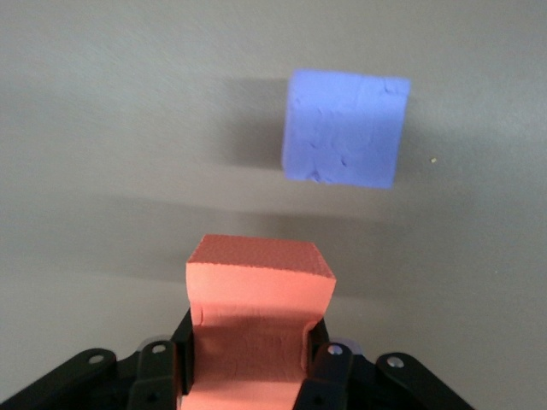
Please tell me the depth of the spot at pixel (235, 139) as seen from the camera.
The depth is 9.3 in.
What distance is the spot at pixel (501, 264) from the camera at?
Maybe 10.4 in.
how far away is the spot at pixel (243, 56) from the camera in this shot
It's about 8.7 in away.
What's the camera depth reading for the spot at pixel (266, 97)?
9.0 in from the camera.
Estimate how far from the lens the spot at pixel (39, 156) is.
Somewhere near 9.4 in.
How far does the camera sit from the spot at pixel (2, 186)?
The depth is 9.6 in.
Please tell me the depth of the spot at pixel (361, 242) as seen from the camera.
Close to 10.2 in.
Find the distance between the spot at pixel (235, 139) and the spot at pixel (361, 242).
Close to 4.9 in.
